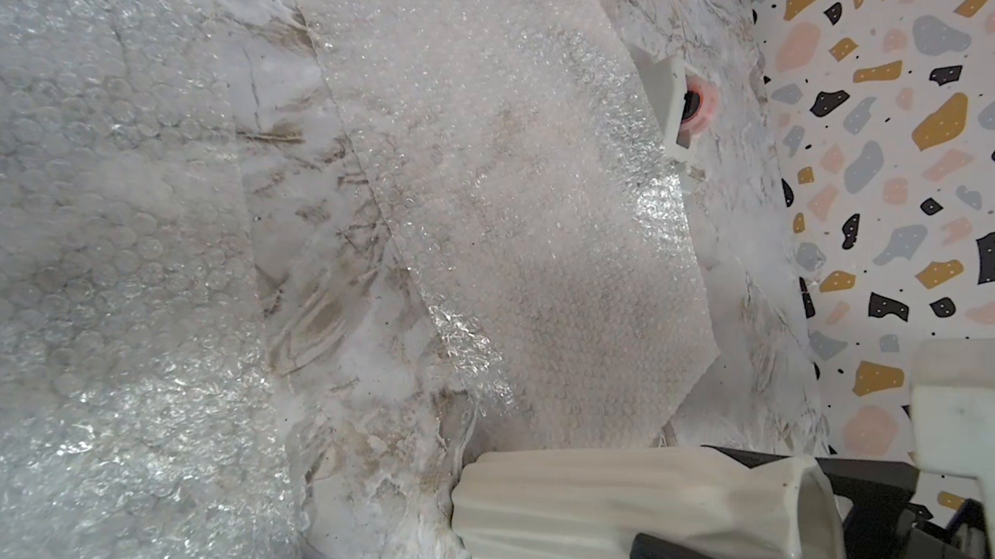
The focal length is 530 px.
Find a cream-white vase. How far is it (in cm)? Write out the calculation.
Location: (551, 510)
Opposite edges: (452, 517), (840, 522)
Span in pixels = sqrt((840 - 452)^2 + (522 - 517)^2) = 388 px
Physical span ≈ 18.0 cm
Depth = focal length * physical span / span in pixels = 530 * 18.0 / 388 = 24.6 cm
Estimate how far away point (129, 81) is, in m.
0.248
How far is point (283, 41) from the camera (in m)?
0.301
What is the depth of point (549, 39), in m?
0.451
